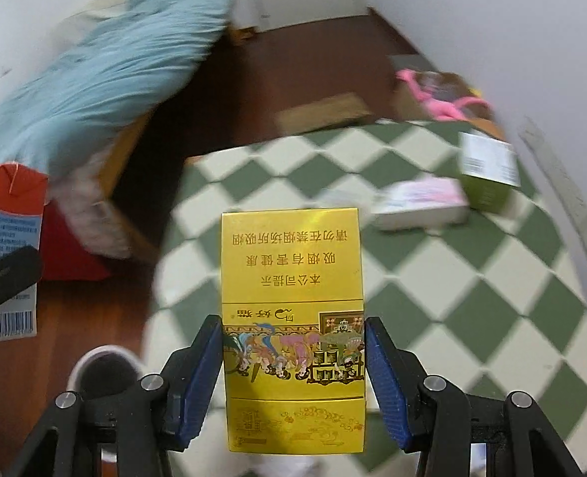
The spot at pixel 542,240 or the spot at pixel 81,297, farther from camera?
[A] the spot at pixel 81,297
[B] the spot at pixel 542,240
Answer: A
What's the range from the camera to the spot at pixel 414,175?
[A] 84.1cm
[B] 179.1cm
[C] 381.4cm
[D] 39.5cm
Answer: D
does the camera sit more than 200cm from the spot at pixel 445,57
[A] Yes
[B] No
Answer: B
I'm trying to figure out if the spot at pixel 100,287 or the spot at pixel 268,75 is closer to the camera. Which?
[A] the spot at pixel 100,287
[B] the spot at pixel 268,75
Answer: A
